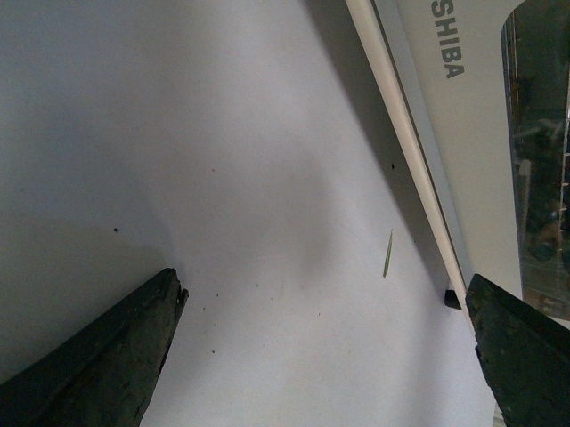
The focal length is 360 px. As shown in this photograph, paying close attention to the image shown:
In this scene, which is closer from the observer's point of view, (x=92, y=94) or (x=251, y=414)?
(x=92, y=94)

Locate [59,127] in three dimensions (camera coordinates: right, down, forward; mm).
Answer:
(-48, -20, 76)

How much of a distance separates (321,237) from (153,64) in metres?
0.099

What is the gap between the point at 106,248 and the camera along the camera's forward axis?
3.36 inches

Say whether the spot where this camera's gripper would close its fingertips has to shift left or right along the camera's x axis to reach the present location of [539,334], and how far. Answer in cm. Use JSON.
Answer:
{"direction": "right", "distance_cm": 4.4}

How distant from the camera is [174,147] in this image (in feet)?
0.321

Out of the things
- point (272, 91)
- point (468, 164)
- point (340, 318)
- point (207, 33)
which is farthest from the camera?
point (340, 318)

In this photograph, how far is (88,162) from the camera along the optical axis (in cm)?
8.1

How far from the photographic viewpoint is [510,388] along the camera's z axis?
81 mm

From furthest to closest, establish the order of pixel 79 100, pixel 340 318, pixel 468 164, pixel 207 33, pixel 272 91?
pixel 340 318
pixel 468 164
pixel 272 91
pixel 207 33
pixel 79 100

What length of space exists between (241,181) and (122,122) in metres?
0.043

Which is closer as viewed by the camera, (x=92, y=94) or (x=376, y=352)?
(x=92, y=94)

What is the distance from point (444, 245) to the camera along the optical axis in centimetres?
21.4

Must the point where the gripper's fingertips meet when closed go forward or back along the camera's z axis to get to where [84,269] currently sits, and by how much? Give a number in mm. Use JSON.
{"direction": "back", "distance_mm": 20}

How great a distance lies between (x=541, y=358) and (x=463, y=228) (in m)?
0.143

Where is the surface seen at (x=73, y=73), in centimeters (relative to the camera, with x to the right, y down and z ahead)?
(-4.6, -3.2, 7.7)

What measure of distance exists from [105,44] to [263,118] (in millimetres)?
55

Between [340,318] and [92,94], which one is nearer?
[92,94]

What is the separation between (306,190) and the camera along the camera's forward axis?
0.149m

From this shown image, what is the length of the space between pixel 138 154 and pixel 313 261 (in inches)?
3.65

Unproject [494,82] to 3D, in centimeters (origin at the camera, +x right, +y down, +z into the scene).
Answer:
(7.4, -4.8, 12.3)

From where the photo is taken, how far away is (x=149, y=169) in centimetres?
9.3

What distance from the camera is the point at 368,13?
4.51 inches

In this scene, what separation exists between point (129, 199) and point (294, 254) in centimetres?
7.5

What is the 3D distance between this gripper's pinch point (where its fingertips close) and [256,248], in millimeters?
34

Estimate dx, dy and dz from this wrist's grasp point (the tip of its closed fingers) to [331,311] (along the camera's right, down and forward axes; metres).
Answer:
(0.015, 0.025, 0.075)

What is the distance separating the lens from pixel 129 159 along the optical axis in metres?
0.088
